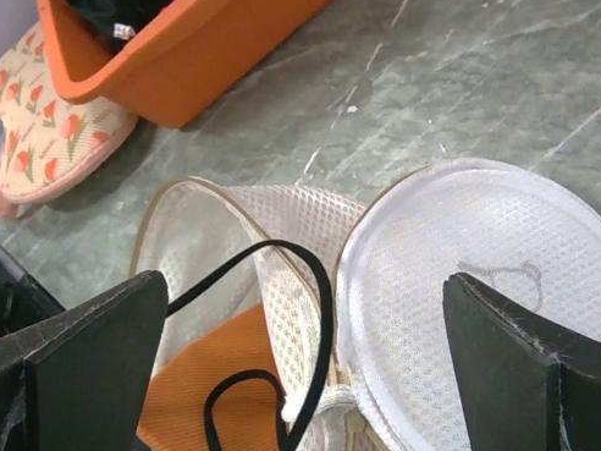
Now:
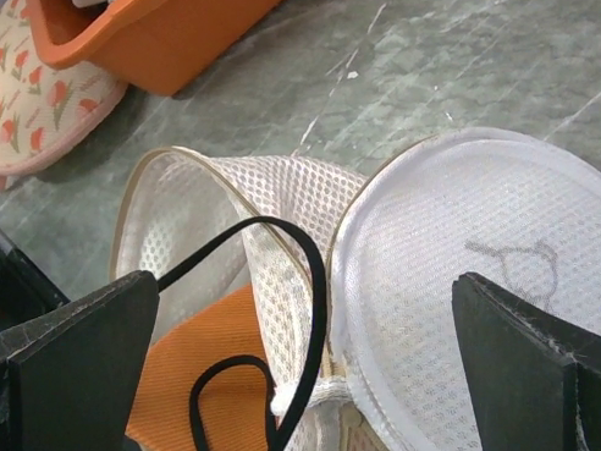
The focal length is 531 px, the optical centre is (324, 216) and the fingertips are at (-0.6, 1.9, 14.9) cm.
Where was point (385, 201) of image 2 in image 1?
[384, 225]
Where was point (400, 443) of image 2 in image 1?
[400, 444]
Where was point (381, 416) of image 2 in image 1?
[383, 420]
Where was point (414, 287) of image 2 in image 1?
[412, 303]
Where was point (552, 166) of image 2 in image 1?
[537, 194]
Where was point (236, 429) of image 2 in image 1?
[248, 438]
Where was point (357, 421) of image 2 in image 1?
[361, 426]
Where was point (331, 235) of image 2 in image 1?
[335, 257]
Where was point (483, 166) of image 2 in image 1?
[473, 194]
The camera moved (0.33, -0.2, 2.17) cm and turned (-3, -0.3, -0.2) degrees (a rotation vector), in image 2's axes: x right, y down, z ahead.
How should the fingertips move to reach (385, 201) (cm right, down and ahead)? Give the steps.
In image 1: (384, 225)
Lens distortion: small
Without the rotation = (384, 225) rotated by (3, 0.3, 0.2) degrees = (387, 197)
Shift in y = 197 - 201 = -4 px, too small to triangulate
Depth by eye ≈ 21.6 cm
Right of the camera = (x - centre x) × depth / focal length = (385 - 324) × 21.6 / 531 = 2.5 cm
Down from the camera = (y - centre y) × depth / focal length = (201 - 216) × 21.6 / 531 = -0.6 cm
From the fingertips = (right, down, depth) - fingertips = (2.5, -0.6, 21.6) - (-0.6, 1.9, 14.9) = (3.1, -2.5, 6.7) cm
Between the fingers? no
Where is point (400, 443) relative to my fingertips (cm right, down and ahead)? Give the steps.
In image 1: (400, 444)
Lens distortion: small
Without the rotation = (400, 444) rotated by (3, 0.3, 0.2) degrees = (401, 412)
Shift in y = 412 - 443 = -31 px
Pixels from centre = 412 - 216 = 196 px
Depth = (focal length × move down - pixels from centre × move ahead) / shift = (531 × (-0.2) - 196 × 2.17) / (-31) = (-106.2 - 425.32) / (-31) = -531.52 / (-31) = 17.1 cm
Right of the camera = (x - centre x) × depth / focal length = (400 - 324) × 17.1 / 531 = 2.4 cm
Down from the camera = (y - centre y) × depth / focal length = (443 - 216) × 17.1 / 531 = 7.3 cm
From the fingertips = (right, down, depth) - fingertips = (2.4, 7.3, 17.1) - (-0.6, 1.9, 14.9) = (3.0, 5.4, 2.2) cm
Between the fingers? no
